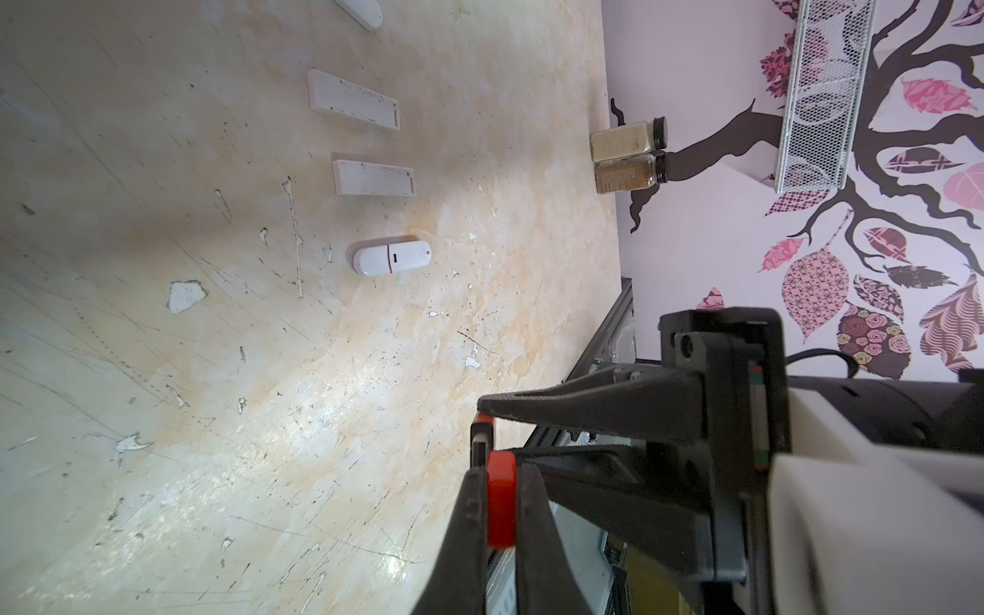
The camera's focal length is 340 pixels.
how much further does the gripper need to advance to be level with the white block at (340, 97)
15.5 cm
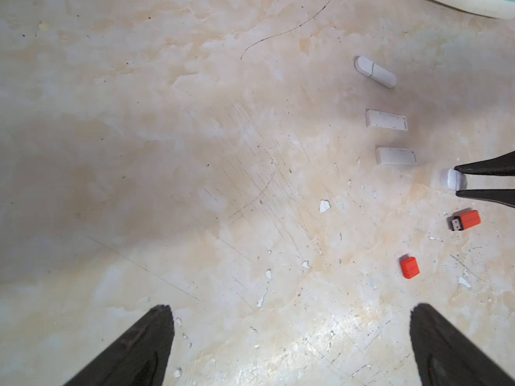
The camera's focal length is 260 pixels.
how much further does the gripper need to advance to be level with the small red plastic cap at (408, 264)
14.3 cm
